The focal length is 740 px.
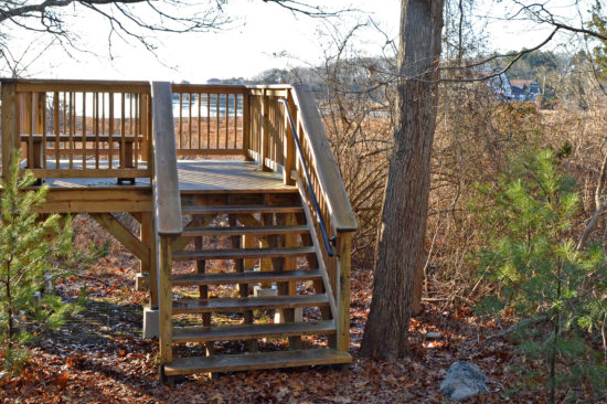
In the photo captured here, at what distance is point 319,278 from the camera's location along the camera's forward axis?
24.4 feet

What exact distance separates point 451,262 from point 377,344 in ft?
8.26

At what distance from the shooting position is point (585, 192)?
8604 mm

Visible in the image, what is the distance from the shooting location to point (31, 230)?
5835 millimetres

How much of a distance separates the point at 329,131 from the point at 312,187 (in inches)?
136

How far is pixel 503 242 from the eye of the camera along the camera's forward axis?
5287 millimetres

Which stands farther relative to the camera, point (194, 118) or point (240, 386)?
point (194, 118)

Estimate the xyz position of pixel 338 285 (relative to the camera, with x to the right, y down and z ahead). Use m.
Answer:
(0.33, 0.78, 7.00)

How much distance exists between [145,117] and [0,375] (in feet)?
12.3

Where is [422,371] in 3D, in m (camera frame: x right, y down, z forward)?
(1.12, 1.59, 7.03)

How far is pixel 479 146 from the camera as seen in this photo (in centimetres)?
949

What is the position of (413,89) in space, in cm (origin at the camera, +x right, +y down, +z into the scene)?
(107, -109, 717)

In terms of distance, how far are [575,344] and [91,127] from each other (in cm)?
1696

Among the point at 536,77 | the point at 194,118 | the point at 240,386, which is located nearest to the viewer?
the point at 240,386

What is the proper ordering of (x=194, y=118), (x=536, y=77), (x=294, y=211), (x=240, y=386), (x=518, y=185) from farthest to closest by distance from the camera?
(x=194, y=118) → (x=536, y=77) → (x=294, y=211) → (x=240, y=386) → (x=518, y=185)

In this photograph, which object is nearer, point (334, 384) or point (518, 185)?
point (518, 185)

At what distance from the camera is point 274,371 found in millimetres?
6991

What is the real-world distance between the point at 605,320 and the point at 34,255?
4374 mm

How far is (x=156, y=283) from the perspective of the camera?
27.9 feet

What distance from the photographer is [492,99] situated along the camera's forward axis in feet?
30.7

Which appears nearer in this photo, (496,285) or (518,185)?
(518,185)

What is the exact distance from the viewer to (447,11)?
968 cm

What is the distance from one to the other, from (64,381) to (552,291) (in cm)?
396
